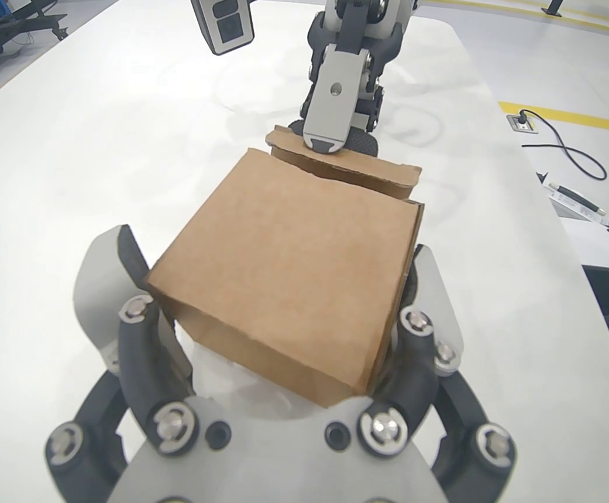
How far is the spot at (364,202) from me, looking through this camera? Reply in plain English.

The spot at (364,202) is at a depth of 11.7 centimetres.

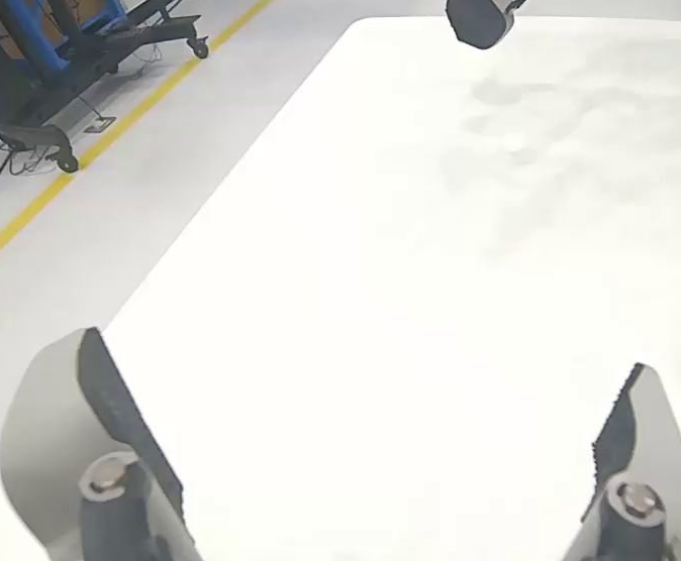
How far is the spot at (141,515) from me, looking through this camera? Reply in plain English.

The spot at (141,515) is at a depth of 7.3 centimetres.

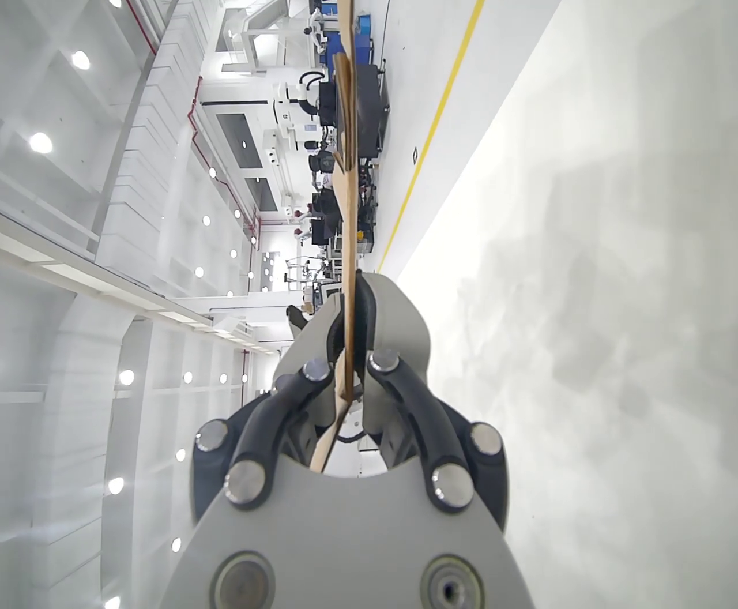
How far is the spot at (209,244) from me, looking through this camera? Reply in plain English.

The spot at (209,244) is at a depth of 637.4 centimetres.

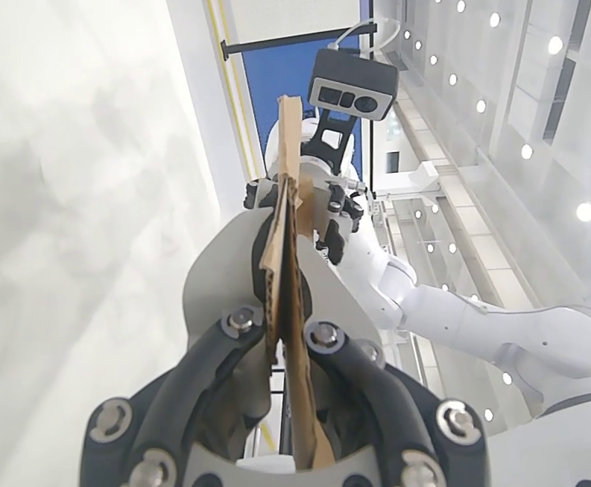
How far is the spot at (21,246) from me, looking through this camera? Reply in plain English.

The spot at (21,246) is at a depth of 23.0 centimetres.

